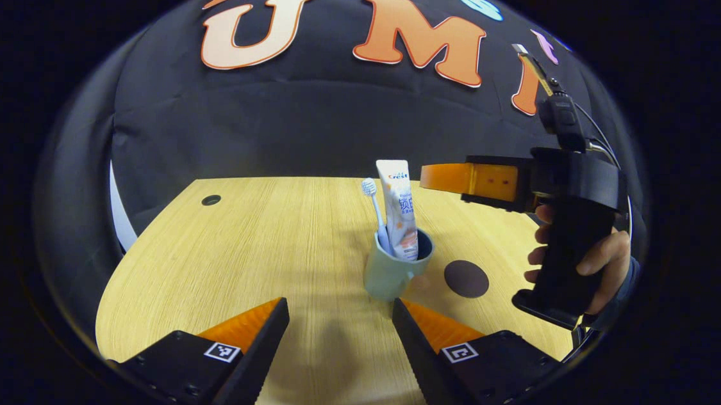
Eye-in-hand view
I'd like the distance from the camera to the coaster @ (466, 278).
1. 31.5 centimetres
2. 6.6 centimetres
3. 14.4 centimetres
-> 1
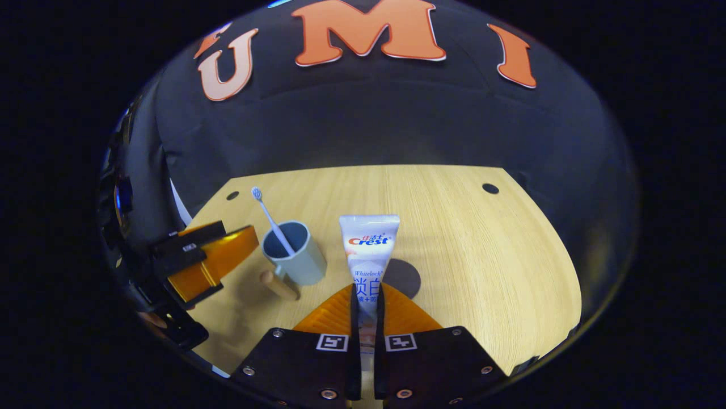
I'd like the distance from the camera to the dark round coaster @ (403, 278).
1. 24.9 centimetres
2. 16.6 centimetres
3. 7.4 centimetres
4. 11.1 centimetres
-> 1
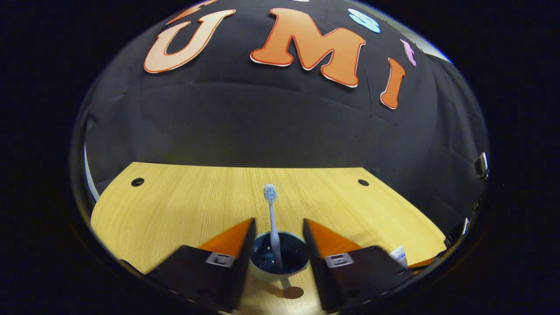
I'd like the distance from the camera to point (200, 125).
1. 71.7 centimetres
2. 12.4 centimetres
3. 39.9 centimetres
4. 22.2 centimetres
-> 3
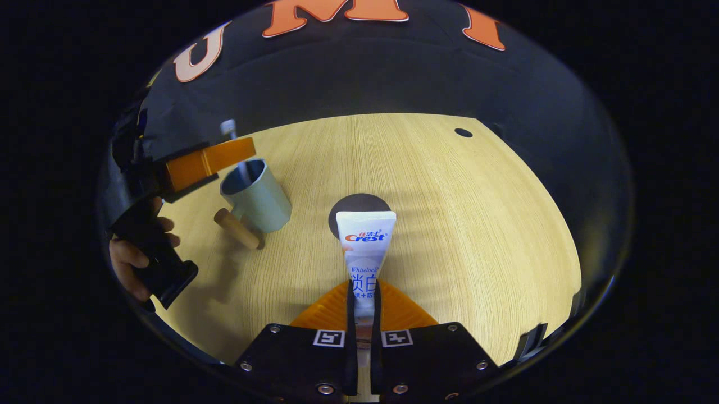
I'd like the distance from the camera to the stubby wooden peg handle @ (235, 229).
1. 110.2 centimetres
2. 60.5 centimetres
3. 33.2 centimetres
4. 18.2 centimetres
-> 4
